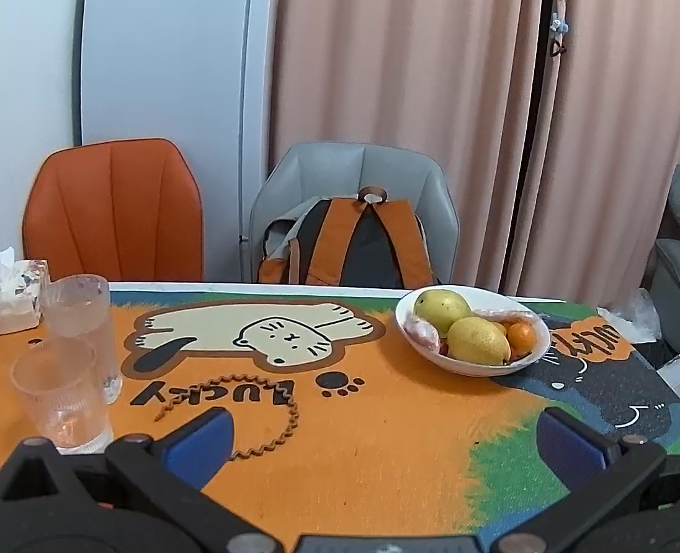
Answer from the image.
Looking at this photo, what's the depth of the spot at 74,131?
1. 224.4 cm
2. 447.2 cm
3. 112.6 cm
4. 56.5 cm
3
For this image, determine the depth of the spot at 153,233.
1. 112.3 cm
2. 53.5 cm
1
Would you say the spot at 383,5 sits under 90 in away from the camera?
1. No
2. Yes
2
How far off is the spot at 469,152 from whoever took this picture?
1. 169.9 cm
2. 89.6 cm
1
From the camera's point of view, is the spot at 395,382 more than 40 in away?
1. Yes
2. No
2
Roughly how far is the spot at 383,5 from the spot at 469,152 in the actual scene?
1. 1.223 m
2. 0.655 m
2
